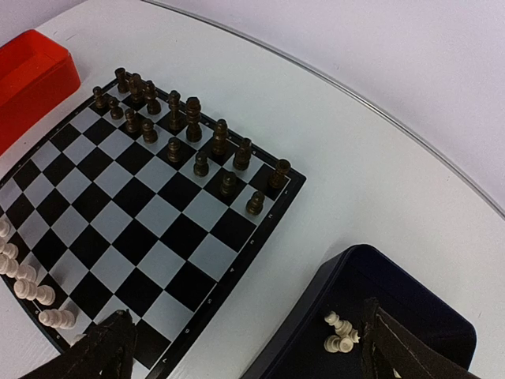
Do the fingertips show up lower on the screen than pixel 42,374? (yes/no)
no
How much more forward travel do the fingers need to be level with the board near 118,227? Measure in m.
0.130 m
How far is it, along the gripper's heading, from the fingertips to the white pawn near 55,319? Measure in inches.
1.4 in
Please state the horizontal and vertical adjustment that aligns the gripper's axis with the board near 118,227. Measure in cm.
11.5 cm to the left / 4.3 cm down
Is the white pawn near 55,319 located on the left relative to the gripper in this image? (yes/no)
yes
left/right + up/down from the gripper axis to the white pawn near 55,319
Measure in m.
0.145 m to the left / 0.069 m down
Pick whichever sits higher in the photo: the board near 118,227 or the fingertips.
the board near 118,227
